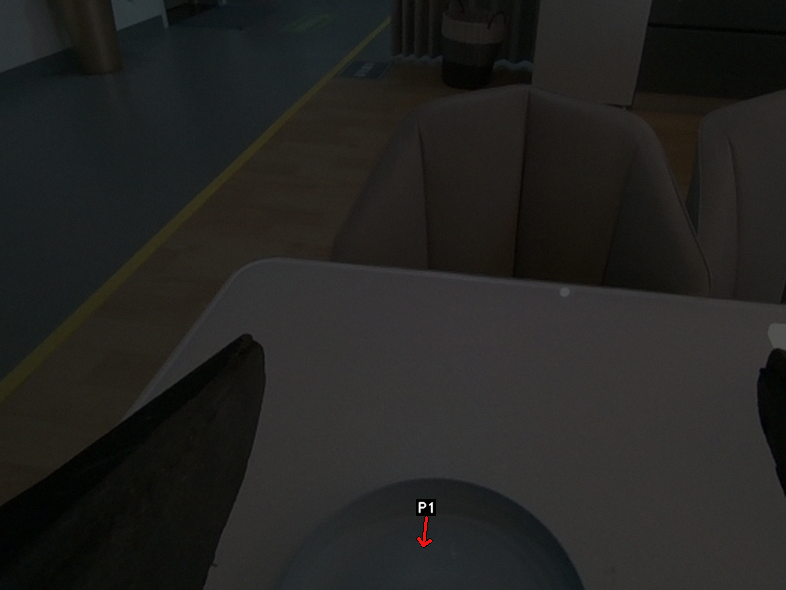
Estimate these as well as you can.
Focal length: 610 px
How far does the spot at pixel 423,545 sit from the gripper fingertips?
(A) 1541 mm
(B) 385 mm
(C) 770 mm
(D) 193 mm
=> B
